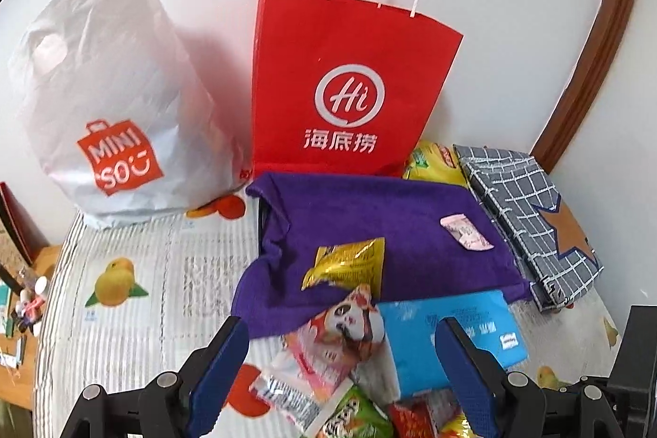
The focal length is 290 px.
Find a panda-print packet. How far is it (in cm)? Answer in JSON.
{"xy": [347, 331], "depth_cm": 21.5}
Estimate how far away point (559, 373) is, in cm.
28.3
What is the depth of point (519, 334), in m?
0.252
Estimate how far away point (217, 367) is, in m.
0.080
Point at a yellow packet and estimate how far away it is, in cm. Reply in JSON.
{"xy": [429, 161], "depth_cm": 45.9}
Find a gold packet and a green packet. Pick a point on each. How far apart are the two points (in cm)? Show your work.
Gold packet: at (347, 263), depth ≈ 28.1 cm
Green packet: at (351, 425), depth ≈ 19.5 cm
Offset in the image plane ≈ 12.3 cm
Depth offset = 28.1 - 19.5 = 8.6 cm
Distance = √(offset in the image plane² + depth offset²) = √(12.3² + 8.6²) = 15.0 cm
